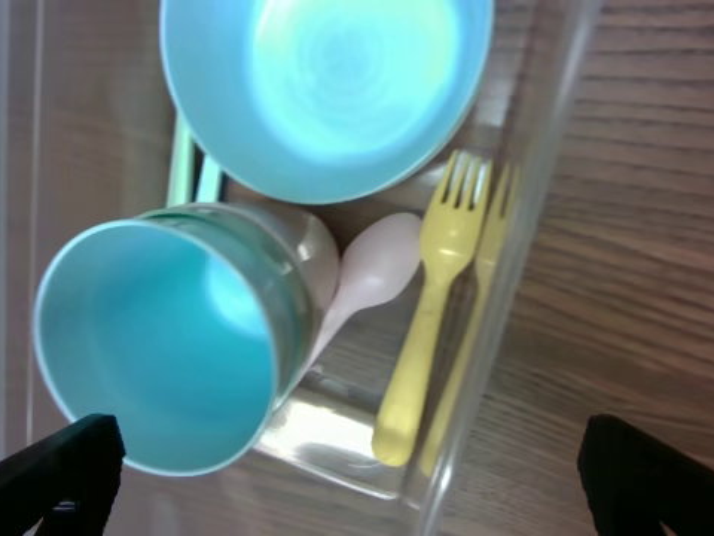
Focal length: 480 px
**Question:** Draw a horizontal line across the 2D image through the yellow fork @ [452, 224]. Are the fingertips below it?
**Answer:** yes

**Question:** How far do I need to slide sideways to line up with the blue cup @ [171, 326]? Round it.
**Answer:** left: 7 cm

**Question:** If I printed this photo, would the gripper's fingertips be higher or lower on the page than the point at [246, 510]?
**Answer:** higher

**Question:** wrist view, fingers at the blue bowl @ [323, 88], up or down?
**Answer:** up

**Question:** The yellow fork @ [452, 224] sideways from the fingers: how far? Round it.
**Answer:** right: 5 cm

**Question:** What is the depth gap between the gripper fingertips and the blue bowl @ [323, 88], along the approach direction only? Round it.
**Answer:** 15 cm

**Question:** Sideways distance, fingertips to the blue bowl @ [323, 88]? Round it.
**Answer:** left: 1 cm

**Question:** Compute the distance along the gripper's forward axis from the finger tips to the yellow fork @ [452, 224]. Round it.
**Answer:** 13 cm

